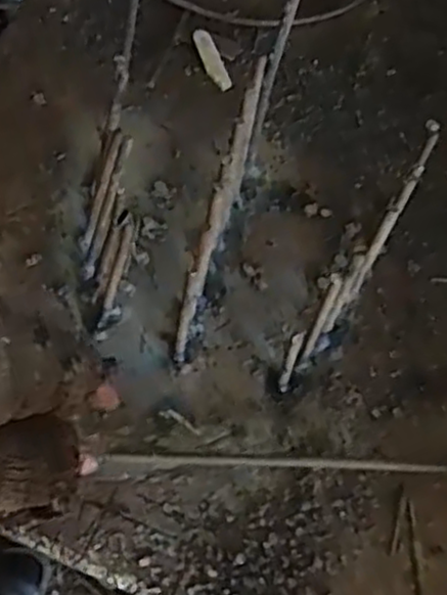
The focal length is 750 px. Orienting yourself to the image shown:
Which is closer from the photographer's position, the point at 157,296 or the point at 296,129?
the point at 157,296

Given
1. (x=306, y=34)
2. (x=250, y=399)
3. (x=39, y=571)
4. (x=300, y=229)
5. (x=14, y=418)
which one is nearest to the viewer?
(x=14, y=418)

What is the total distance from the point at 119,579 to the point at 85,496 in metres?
0.042

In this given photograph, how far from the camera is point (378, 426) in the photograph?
0.433 metres

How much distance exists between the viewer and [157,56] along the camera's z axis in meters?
0.519

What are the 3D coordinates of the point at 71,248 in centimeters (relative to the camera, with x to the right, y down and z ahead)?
(-9.3, -3.0, 45.2)

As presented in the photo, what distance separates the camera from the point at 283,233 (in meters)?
0.479

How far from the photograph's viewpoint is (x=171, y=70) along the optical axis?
521 mm

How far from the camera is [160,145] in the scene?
491 mm

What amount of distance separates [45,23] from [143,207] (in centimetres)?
16.8

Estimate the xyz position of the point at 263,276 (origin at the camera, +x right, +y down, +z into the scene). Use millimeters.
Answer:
(24, -13, 463)

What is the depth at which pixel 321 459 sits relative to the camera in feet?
1.361

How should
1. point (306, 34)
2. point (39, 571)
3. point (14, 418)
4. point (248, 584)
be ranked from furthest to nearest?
point (39, 571) > point (306, 34) > point (248, 584) > point (14, 418)

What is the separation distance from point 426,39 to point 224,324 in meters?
0.275

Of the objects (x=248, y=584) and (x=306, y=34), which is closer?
(x=248, y=584)

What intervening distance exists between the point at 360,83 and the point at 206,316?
0.214 meters

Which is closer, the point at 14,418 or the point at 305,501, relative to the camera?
the point at 14,418

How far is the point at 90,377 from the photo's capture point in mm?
317

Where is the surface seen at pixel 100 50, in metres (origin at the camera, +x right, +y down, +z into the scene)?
(-0.086, -0.175, 0.511)

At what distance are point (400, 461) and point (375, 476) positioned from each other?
0.055 feet

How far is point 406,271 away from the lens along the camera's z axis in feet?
1.574

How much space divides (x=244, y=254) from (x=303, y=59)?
167 mm

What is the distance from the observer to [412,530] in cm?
41.2
